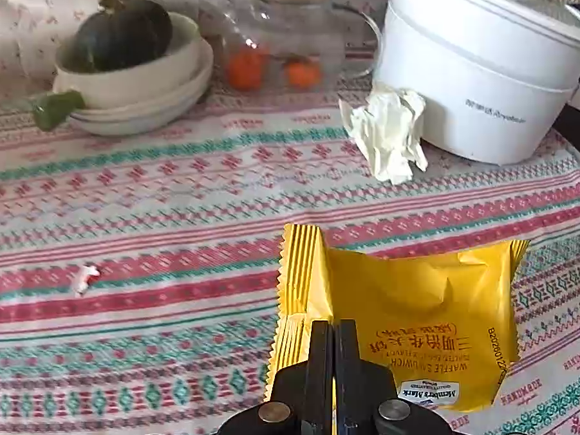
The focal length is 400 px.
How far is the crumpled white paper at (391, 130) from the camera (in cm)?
34.6
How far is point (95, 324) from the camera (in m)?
0.21
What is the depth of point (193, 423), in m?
0.19
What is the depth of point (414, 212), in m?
0.32
